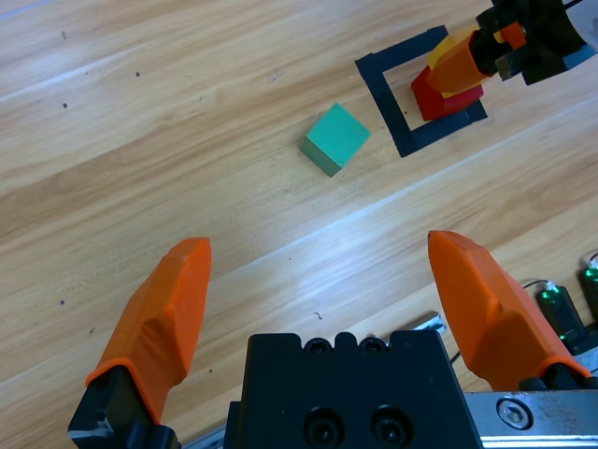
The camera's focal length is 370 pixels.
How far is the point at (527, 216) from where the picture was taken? The point at (527, 216) lies at roughly 14.2 inches from the camera.
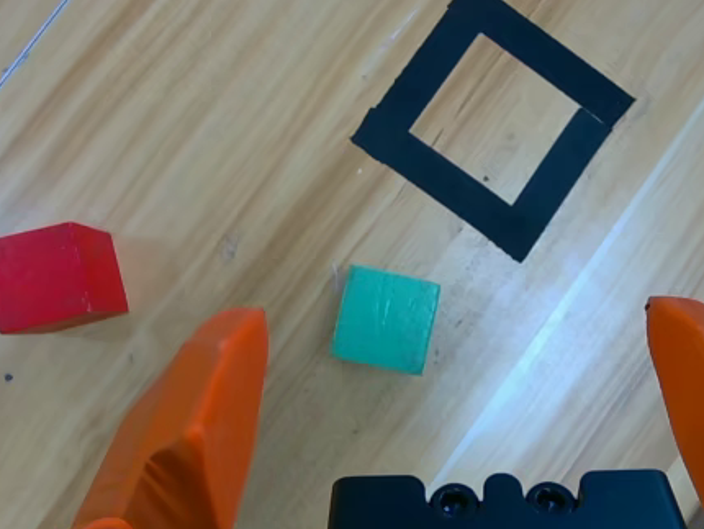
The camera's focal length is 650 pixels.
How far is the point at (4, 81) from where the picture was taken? The point at (4, 81) lies at roughly 13.1 inches from the camera.
